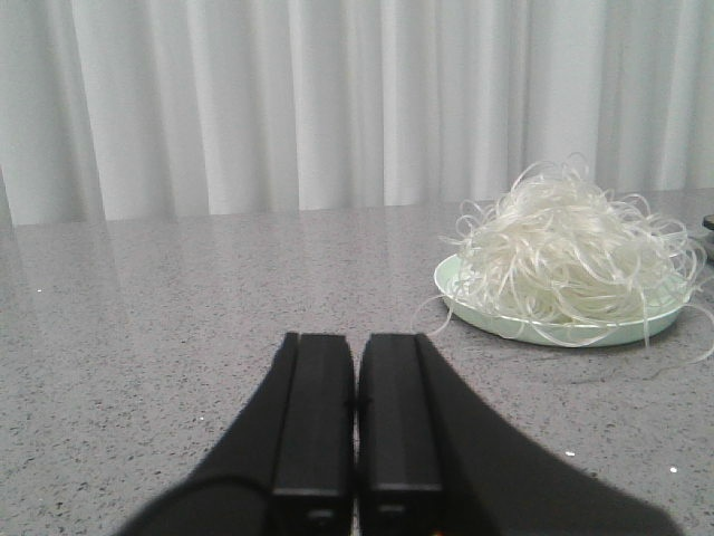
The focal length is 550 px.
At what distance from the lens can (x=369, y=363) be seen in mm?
103

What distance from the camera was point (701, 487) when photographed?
0.776 ft

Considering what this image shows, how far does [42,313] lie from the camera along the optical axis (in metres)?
0.47

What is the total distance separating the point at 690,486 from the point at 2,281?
60.4 cm

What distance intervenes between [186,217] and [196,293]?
13.21 inches

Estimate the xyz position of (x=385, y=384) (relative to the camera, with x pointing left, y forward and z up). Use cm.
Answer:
(-0.5, 9.6, -2.5)

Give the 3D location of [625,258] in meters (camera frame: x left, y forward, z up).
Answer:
(-0.175, 0.360, -0.010)

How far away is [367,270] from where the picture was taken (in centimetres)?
53.1

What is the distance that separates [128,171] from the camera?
79.1 cm

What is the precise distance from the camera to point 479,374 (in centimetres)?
33.4

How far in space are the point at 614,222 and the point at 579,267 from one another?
0.185 feet

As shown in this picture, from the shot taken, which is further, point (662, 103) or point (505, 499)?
point (662, 103)

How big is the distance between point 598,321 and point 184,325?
11.85 inches

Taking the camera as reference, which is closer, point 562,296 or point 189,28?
point 562,296

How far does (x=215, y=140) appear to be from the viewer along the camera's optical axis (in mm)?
775

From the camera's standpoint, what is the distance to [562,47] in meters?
0.75

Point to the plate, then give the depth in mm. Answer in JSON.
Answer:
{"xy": [469, 309], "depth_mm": 382}

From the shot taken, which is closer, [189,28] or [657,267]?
[657,267]
